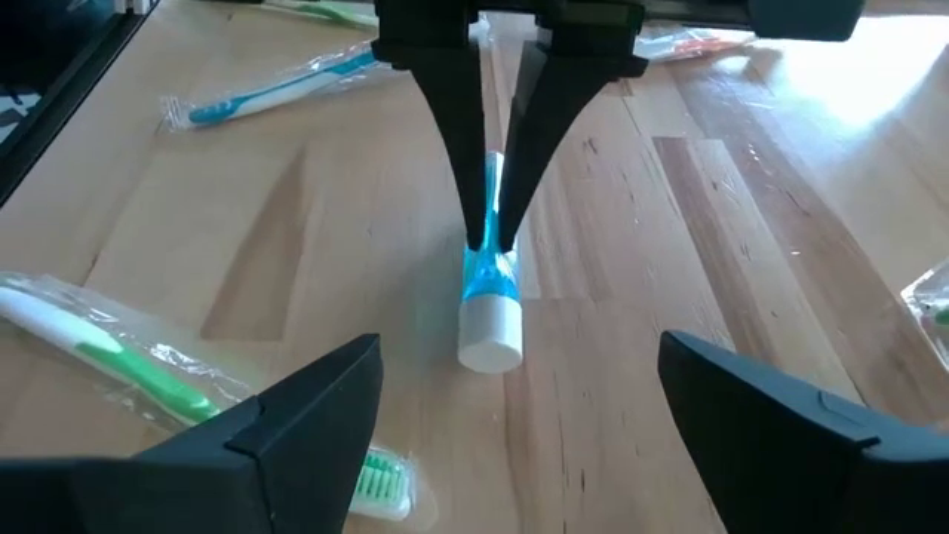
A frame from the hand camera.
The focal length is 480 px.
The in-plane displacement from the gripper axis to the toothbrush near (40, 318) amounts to 17.1 centimeters left and 2.2 centimeters down.
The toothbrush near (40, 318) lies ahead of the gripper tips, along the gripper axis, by 5.7 centimeters.
